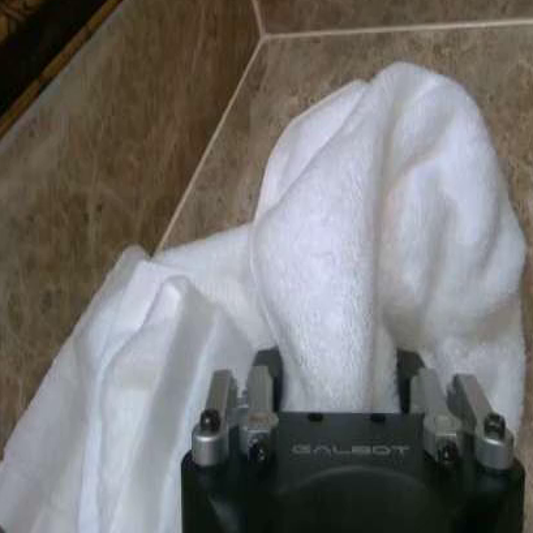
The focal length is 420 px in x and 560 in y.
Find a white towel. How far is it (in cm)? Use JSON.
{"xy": [381, 245], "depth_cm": 20.1}
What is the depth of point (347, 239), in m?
0.184
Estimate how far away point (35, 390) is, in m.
0.235
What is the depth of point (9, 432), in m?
0.222
